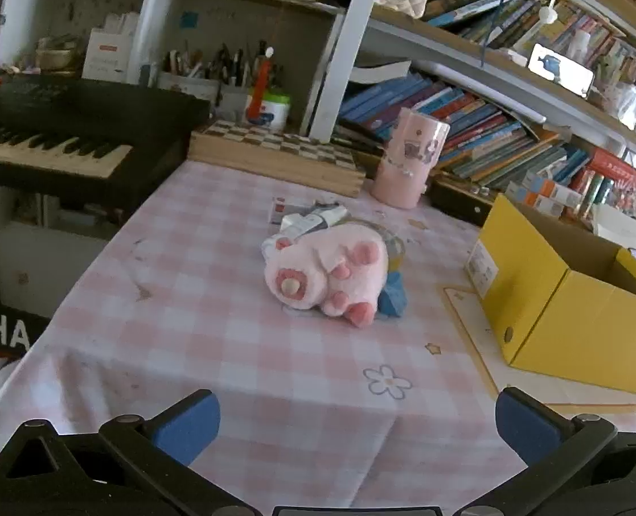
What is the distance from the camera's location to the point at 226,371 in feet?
0.97

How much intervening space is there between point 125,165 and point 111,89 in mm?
304

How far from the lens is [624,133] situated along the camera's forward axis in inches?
31.49

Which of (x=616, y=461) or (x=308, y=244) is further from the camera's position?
(x=308, y=244)

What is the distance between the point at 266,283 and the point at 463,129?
67.8 cm

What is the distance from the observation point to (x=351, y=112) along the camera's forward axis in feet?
2.83

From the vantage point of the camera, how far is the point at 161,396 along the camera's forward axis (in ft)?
0.94

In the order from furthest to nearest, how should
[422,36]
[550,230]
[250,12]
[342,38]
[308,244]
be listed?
[250,12]
[422,36]
[342,38]
[550,230]
[308,244]

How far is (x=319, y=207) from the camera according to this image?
0.50 metres

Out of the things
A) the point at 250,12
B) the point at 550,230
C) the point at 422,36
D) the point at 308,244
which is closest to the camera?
the point at 308,244

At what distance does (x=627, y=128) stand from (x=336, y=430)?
3.142 ft

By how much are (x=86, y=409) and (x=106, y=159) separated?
38.1cm

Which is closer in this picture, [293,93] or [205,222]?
[205,222]

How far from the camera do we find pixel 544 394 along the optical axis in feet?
1.19

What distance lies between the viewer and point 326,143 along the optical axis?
789mm

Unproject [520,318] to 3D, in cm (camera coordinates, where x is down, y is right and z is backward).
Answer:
(6.0, 20.5, -39.6)

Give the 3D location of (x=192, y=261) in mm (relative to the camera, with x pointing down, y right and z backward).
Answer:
(2, -123, -407)

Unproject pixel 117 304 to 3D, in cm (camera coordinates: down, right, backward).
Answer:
(3.5, -16.5, -32.0)

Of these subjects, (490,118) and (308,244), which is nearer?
(308,244)

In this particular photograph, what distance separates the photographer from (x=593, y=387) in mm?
392

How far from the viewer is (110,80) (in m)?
0.81

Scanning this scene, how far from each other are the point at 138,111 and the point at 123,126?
0.194ft

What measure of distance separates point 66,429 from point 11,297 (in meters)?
0.98
